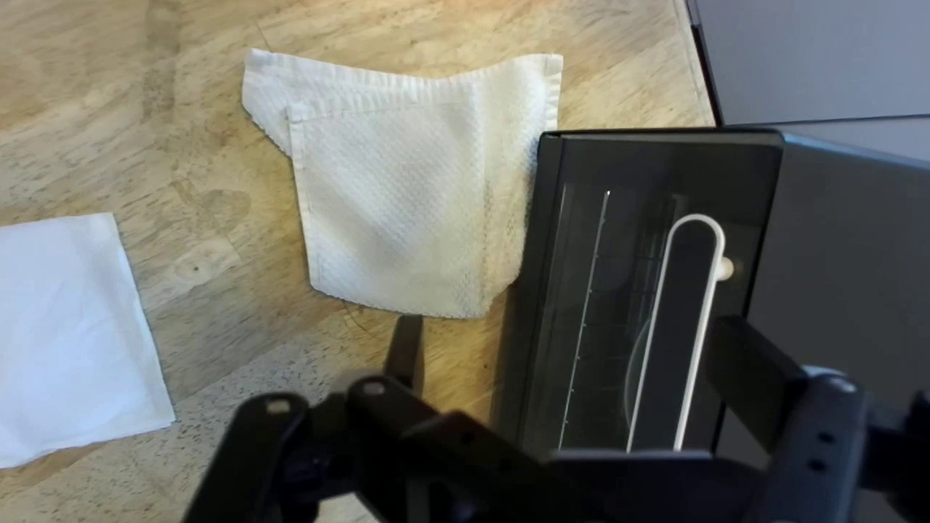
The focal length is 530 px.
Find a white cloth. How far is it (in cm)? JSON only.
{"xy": [82, 383], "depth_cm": 33.1}
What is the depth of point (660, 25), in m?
0.43
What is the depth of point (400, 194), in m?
0.37
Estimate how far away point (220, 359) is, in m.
0.37
